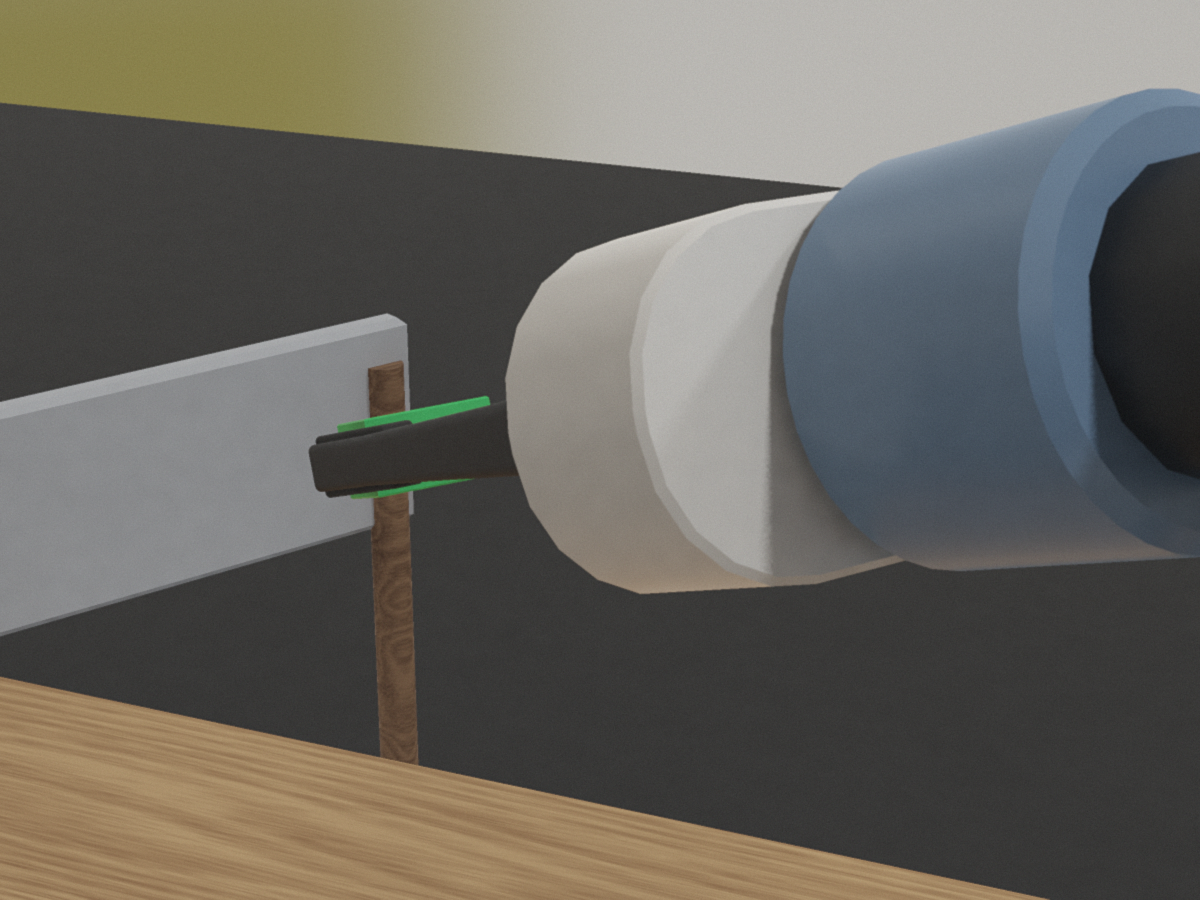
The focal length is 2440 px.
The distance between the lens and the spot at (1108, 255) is twelve inches.
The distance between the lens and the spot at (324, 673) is one hundred twenty-three inches.
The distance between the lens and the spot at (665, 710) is one hundred nineteen inches.
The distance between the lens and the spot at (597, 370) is fourteen inches.
